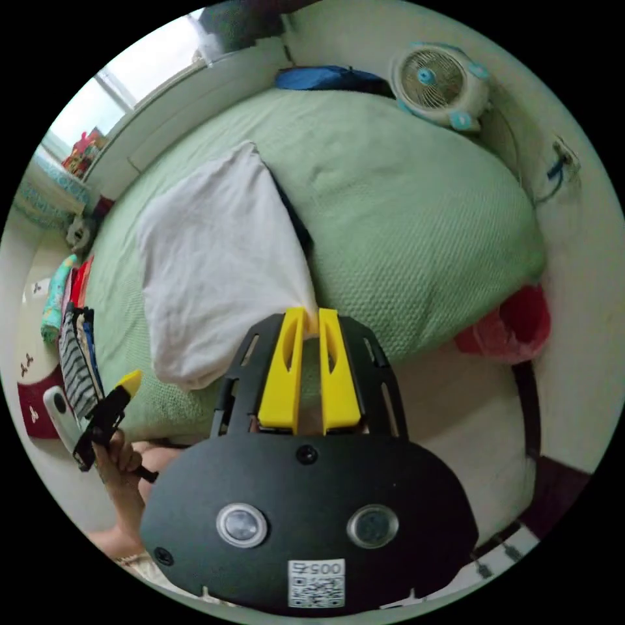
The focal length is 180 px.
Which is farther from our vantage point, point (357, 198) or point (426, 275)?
point (357, 198)

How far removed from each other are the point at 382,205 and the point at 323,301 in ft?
0.518

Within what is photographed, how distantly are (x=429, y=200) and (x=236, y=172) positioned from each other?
31.6 centimetres

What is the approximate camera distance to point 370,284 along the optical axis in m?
0.200

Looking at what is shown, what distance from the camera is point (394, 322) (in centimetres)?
19.8

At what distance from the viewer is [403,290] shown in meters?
0.194

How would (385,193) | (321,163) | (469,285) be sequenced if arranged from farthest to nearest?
(321,163) > (385,193) > (469,285)

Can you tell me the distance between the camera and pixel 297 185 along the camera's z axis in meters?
0.248

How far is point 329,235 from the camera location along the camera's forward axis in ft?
0.733

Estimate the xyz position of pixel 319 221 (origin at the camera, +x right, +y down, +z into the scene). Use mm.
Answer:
(6, -131, 231)

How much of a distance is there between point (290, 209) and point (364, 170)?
13.8 cm

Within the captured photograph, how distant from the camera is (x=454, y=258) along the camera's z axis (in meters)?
0.182

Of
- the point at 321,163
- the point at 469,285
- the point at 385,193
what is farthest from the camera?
the point at 321,163

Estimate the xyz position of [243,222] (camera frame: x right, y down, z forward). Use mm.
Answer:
(-99, -129, 223)

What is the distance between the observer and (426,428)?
0.546m

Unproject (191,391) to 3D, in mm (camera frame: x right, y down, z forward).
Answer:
(-187, 114, 225)

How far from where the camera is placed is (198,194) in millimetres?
237

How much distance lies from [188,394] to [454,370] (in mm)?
817

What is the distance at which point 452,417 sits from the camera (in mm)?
530

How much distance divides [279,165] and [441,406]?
0.884 metres

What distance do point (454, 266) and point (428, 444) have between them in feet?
2.361

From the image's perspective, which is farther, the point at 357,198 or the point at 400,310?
the point at 357,198

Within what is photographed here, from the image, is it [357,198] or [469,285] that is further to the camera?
[357,198]
